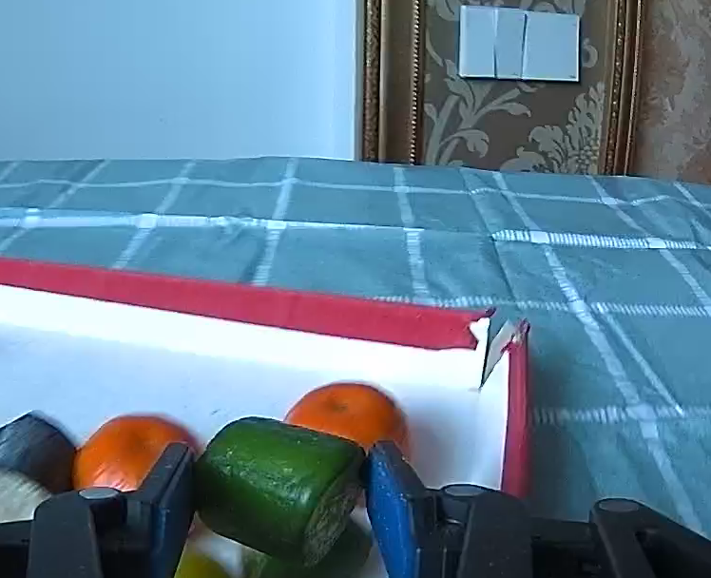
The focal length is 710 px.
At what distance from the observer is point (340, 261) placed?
0.439 m

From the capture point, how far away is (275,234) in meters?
0.475

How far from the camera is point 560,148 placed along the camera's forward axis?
0.933 metres

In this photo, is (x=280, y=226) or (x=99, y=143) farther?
(x=99, y=143)

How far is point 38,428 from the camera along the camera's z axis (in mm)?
210

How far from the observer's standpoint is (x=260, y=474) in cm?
12.8

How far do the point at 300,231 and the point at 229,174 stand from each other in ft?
0.482

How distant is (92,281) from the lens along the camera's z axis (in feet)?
1.068

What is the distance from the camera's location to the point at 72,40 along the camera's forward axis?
30.85 inches

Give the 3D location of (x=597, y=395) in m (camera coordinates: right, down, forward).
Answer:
(0.110, 0.048, 0.307)

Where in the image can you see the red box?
[193,303]

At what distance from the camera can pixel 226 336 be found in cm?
31.5

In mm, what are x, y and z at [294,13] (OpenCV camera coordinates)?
(-72, -345, 845)

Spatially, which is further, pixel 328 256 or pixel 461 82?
pixel 461 82

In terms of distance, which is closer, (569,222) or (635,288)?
(635,288)

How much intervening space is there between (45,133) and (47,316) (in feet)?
1.907

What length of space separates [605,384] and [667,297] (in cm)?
12.6

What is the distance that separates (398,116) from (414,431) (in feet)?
2.066

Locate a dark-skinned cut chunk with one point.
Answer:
(27, 460)
